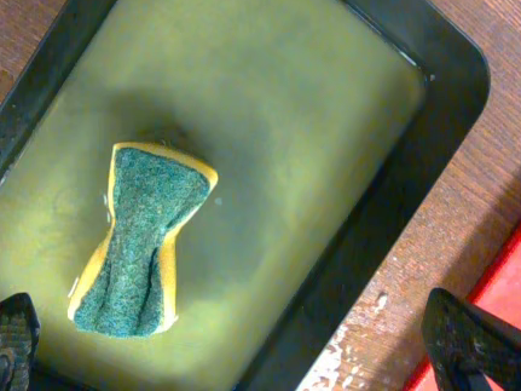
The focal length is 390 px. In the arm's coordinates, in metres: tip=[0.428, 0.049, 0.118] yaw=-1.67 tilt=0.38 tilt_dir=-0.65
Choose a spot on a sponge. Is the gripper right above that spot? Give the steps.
Sponge: pixel (161, 180)
Going straight down, the gripper lands at: (189, 217)
Gap right in the picture ~ -0.013 m
Gap up in the picture ~ 0.019 m
Picture right, in the arm's axes = (cos(yaw), sin(yaw)) = (cos(-1.67), sin(-1.67)) = (-0.099, -0.995)
Picture up, in the arm's axes = (-sin(yaw), cos(yaw)) = (0.995, -0.099)
Move = gap right * picture right + gap up * picture up = -0.013 * (-0.099, -0.995) + 0.019 * (0.995, -0.099) = (0.020, 0.011) m
New position = tip + move = (0.428, 0.049) + (0.020, 0.011) = (0.448, 0.060) m
Length of the move = sqrt(0.020**2 + 0.011**2) = 0.023 m
Lined up (within 0.02 m)? 0.023 >= 0.02, so no
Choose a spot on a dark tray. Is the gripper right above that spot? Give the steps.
Dark tray: pixel (386, 3)
Going straight down, the gripper lands at: (189, 217)
Gap right in the picture ~ 0.104 m
Gap up in the picture ~ 0.109 m
Picture right, in the arm's axes = (cos(yaw), sin(yaw)) = (cos(-1.67), sin(-1.67)) = (-0.099, -0.995)
Picture up, in the arm's axes = (-sin(yaw), cos(yaw)) = (0.995, -0.099)
Move = gap right * picture right + gap up * picture up = 0.104 * (-0.099, -0.995) + 0.109 * (0.995, -0.099) = (0.098, -0.114) m
New position = tip + move = (0.428, 0.049) + (0.098, -0.114) = (0.526, -0.065) m
Length of the move = sqrt(0.098**2 + (-0.114)**2) = 0.150 m
Lined up (within 0.02 m)? 0.150 >= 0.02, so no
